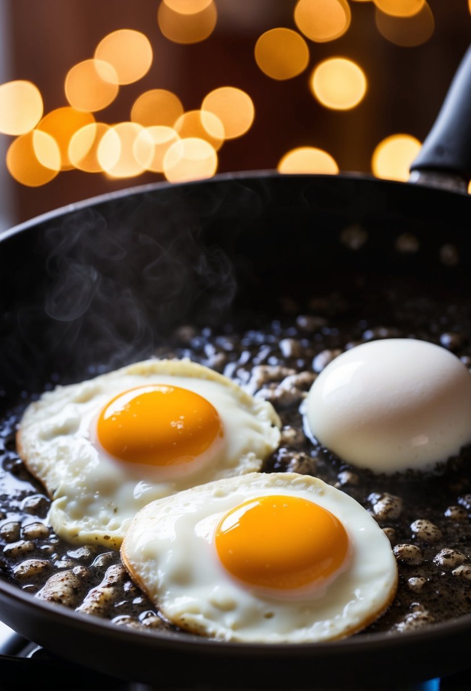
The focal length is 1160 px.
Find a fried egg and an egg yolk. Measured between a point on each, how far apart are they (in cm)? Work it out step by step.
Fried egg: pixel (262, 560), depth: about 36.0 cm
Egg yolk: pixel (280, 542), depth: about 36.4 cm
Difference across the image: about 0.8 cm
Depth difference = 36.4 - 36.0 = 0.4 cm
Distance = sqrt(difference across the image^2 + depth difference^2) = sqrt(0.8^2 + 0.4^2) = 0.9 cm
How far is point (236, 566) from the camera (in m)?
0.36
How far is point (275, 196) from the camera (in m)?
0.52
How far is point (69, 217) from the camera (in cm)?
48.9
